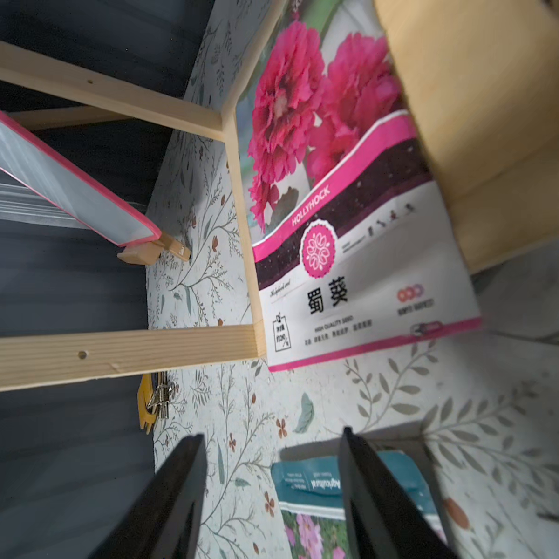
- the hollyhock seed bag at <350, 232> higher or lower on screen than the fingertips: Higher.
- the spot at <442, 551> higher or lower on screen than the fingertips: Lower.
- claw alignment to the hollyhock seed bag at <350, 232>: Right by 3.0 centimetres, then up by 4.4 centimetres.
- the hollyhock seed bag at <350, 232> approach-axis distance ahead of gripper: 6.1 centimetres.
